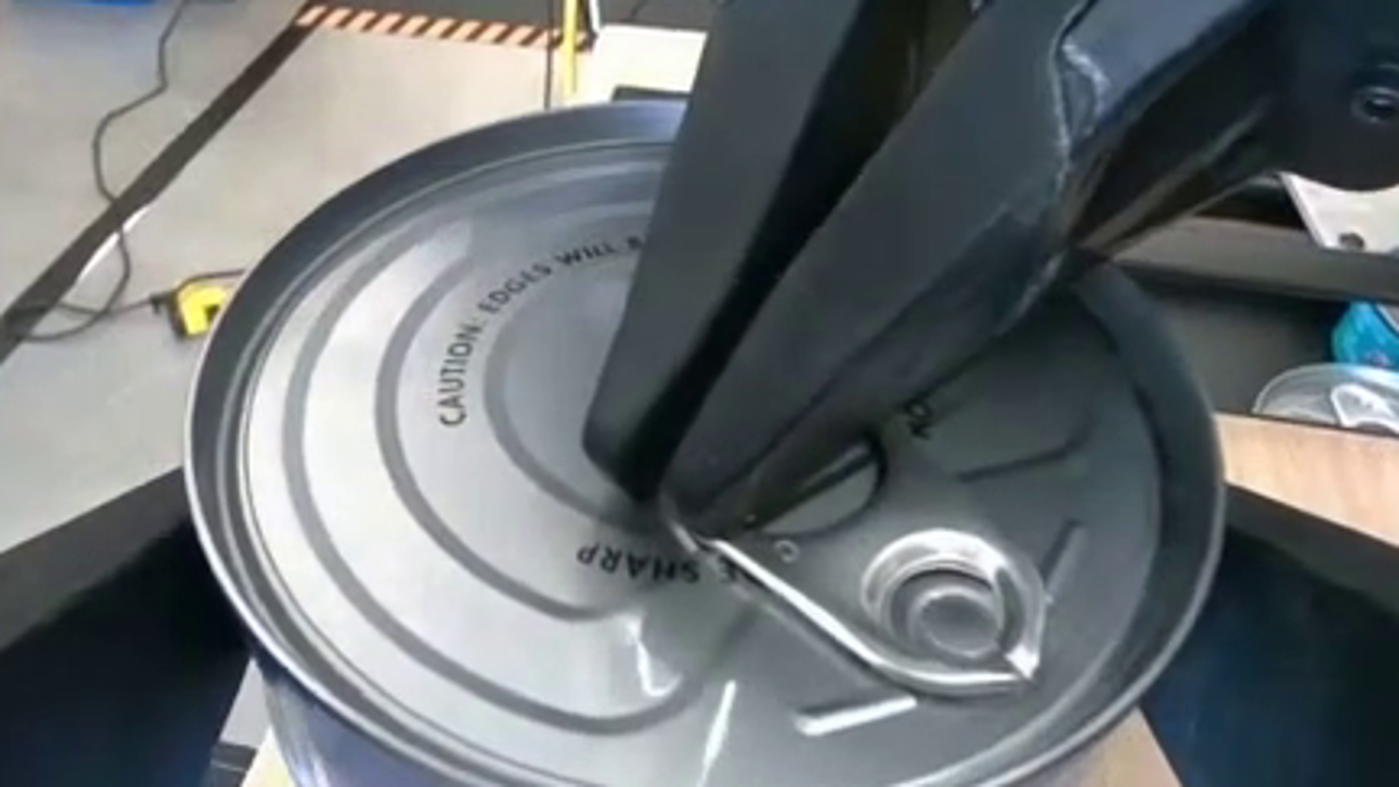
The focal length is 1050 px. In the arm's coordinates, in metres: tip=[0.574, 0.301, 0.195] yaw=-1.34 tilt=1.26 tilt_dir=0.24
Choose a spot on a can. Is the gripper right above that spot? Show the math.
Can: pixel (707, 584)
Going straight down, the gripper lands at: (679, 485)
Offset right in the picture ≈ 0.000 m
Offset up in the picture ≈ -0.023 m
Picture right, in the arm's axes = (cos(yaw), sin(yaw)) = (cos(-1.34), sin(-1.34)) = (0.229, -0.973)
Picture up, in the arm's axes = (-sin(yaw), cos(yaw)) = (0.973, 0.229)
Move = offset right × picture right + offset up × picture up = 0.000 × (0.229, -0.973) + (-0.023) × (0.973, 0.229) = (-0.022, -0.005) m
Goal = tip + move = (0.574, 0.301) + (-0.022, -0.005) = (0.552, 0.296) m
Distance to move = √((-0.022)² + (-0.005)²) = 0.023 m
Lined up (within 0.02 m)? 0.023 ≥ 0.02, so no
